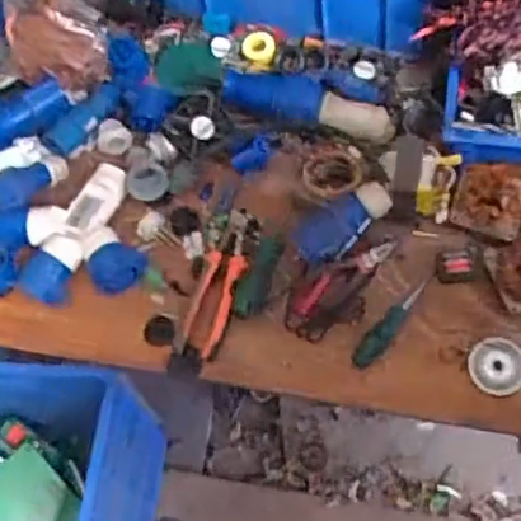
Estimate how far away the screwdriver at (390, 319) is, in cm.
88.2
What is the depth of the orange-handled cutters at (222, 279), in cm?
93.0
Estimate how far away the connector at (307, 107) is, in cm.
101.7
